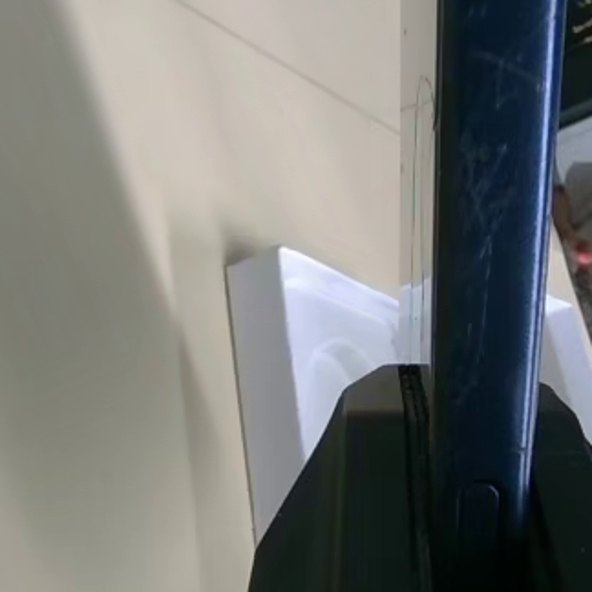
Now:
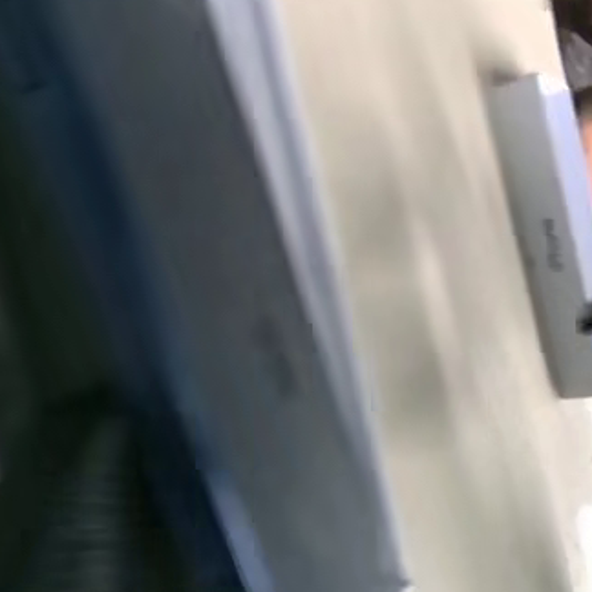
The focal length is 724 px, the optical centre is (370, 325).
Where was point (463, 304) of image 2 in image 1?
hidden
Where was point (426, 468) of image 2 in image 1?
hidden
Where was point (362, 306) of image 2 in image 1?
hidden
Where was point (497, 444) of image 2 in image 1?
hidden
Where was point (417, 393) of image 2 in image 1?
hidden
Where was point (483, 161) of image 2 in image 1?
hidden
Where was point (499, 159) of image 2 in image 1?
hidden
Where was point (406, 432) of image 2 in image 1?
hidden
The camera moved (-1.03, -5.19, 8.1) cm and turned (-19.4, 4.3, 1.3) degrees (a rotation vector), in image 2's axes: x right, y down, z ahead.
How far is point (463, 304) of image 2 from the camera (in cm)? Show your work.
In image 1: hidden, so can't triangulate
Depth: about 31.6 cm
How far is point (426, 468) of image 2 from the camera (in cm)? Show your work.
In image 1: hidden, so can't triangulate
Depth: about 25.3 cm
